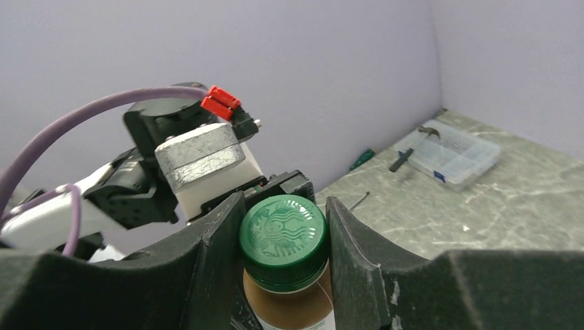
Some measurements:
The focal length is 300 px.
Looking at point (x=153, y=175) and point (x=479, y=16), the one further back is point (x=479, y=16).
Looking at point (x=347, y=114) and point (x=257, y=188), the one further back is point (x=347, y=114).
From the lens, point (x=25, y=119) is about 54 cm away.
